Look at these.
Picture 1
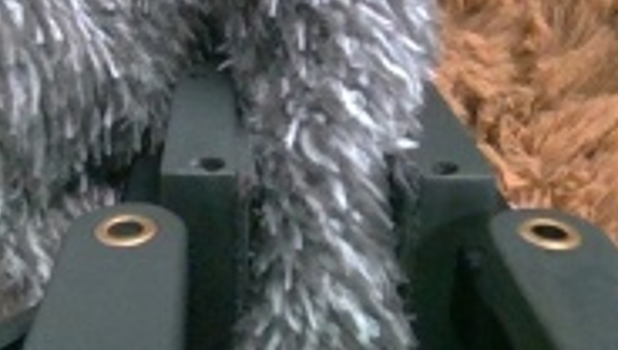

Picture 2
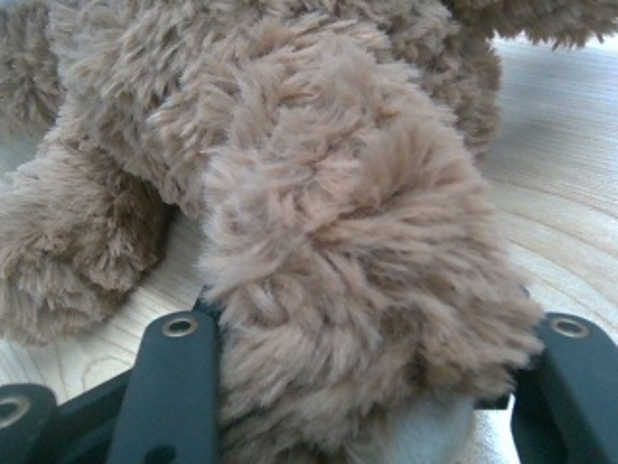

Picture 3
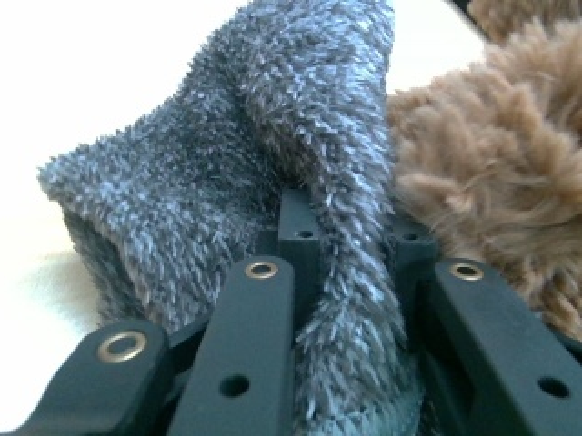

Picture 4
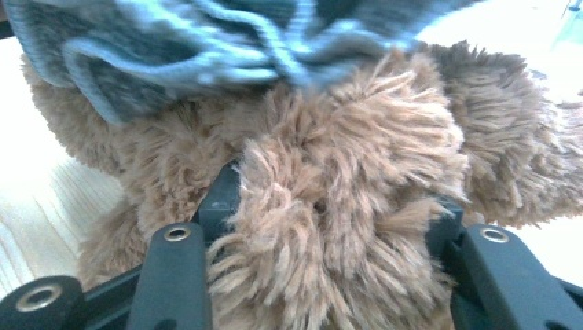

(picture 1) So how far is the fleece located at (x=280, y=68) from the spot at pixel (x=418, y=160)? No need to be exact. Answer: approximately 2 cm
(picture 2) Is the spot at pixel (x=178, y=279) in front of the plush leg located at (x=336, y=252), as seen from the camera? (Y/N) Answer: N
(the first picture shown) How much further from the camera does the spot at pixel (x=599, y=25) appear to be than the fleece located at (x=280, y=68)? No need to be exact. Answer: approximately 7 cm
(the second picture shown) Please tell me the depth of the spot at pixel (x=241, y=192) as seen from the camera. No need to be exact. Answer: approximately 7 cm
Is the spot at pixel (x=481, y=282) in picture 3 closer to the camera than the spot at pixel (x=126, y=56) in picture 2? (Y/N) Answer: Y
